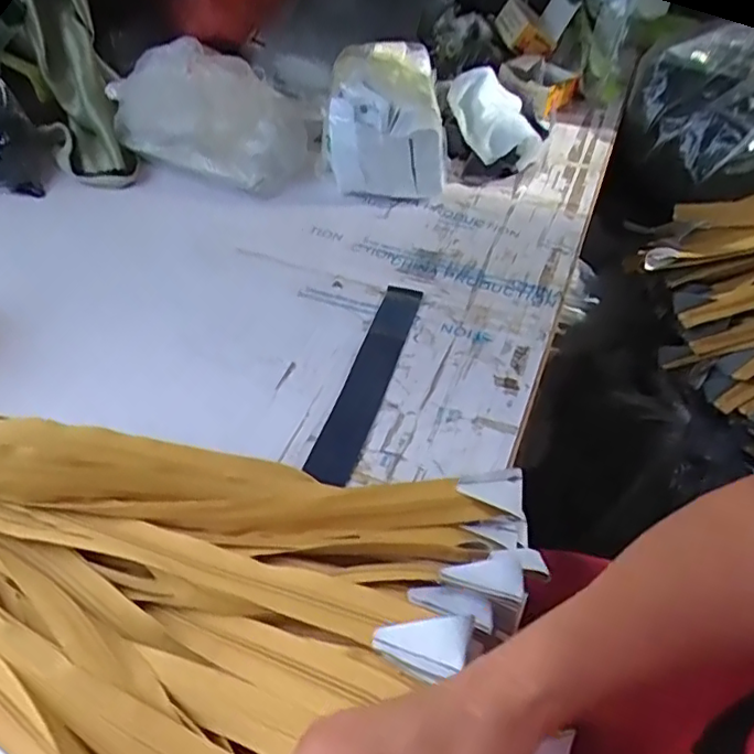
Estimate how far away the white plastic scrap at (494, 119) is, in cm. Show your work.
Edges: (465, 71), (520, 171)
Real span ~ 14.7 cm
Apparent span = sqrt((520 - 465)**2 + (171 - 71)**2) = 114 px
Focal length ~ 650 px
Distance = focal length * real span / apparent span = 650 * 14.7 / 114 = 83.8 cm
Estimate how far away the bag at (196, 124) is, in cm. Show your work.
Edges: (106, 86), (308, 153)
Real span ~ 25.5 cm
Apparent span = sqrt((308 - 106)**2 + (153 - 86)**2) = 213 px
Distance = focal length * real span / apparent span = 650 * 25.5 / 213 = 77.8 cm
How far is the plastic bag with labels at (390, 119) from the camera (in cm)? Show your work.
Edges: (383, 42), (383, 197)
Real span ~ 18.8 cm
Apparent span = 197 - 42 = 155 px
Distance = focal length * real span / apparent span = 650 * 18.8 / 155 = 78.8 cm
